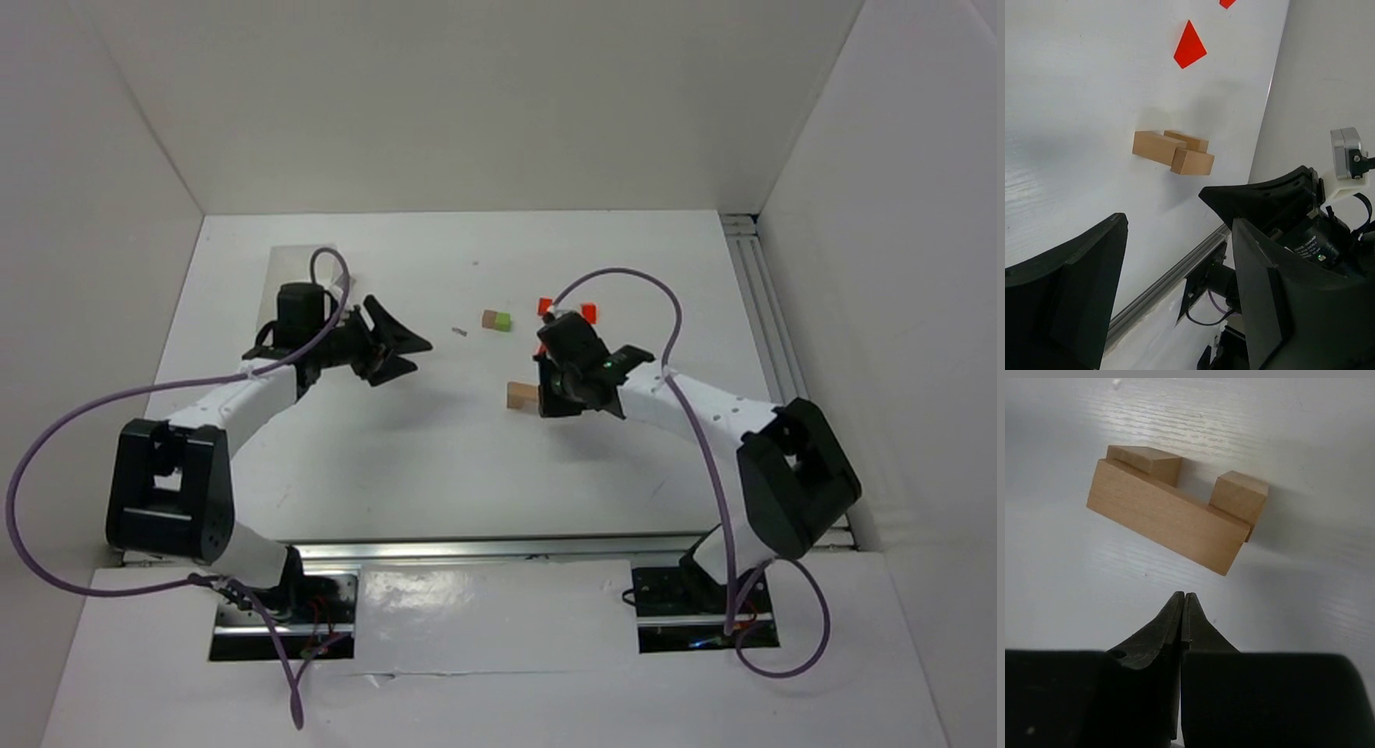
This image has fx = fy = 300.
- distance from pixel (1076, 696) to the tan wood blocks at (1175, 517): 11.0cm
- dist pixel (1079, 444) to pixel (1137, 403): 4.8cm
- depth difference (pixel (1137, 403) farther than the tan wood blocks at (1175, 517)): 4.6cm
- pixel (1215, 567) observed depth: 13.9cm
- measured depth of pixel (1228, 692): 3.1cm
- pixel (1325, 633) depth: 20.1cm
